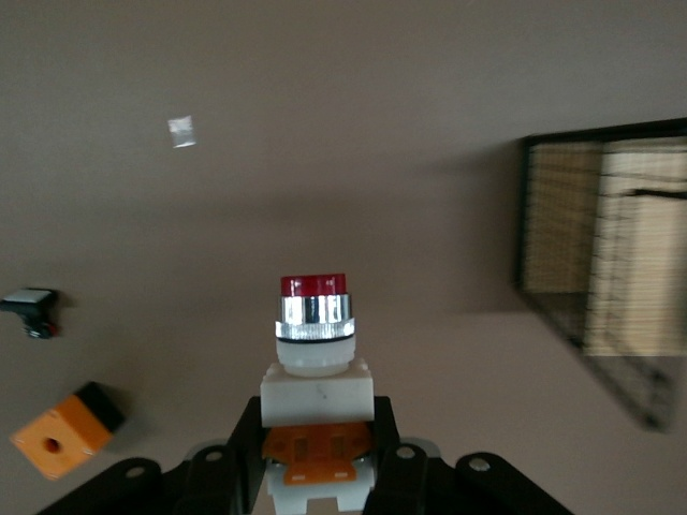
1. Which is further into the scene, the red button @ column 313, row 359 or the box @ column 59, row 440?
A: the red button
B: the box
B
2. What gripper opening do I need for the box @ column 59, row 440?
A: 0.073 metres
B: 0.125 metres
A
